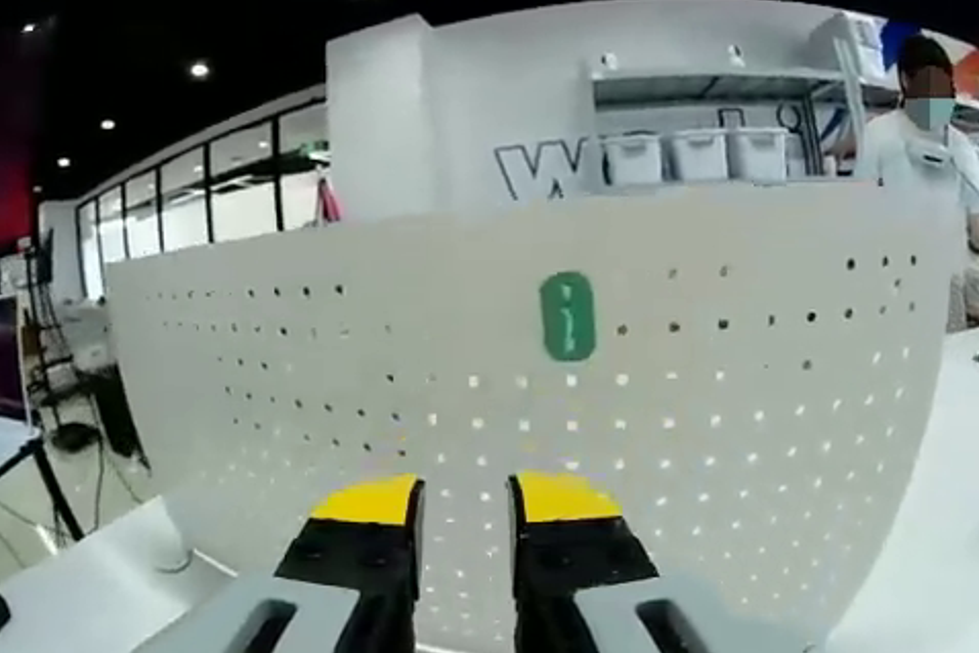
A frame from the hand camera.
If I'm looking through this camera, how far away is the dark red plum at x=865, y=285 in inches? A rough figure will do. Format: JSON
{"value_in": null}

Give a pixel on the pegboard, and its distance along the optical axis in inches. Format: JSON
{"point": [623, 424], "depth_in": 8}

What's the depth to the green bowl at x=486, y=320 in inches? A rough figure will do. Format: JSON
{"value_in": null}

